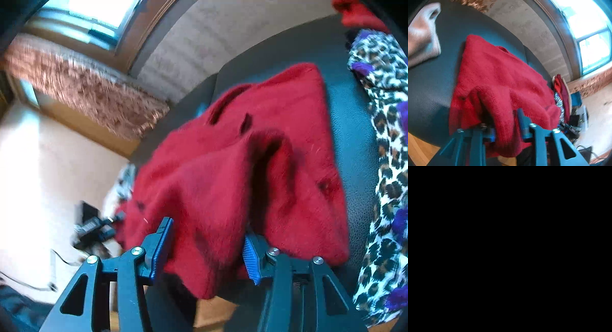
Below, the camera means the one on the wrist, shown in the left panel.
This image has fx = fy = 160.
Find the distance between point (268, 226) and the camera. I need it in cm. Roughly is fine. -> 11cm
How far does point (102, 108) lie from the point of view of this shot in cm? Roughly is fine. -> 72cm
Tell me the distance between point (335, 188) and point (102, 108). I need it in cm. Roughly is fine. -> 103cm
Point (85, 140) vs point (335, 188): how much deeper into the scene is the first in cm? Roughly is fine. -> 126cm
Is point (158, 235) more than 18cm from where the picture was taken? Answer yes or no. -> no
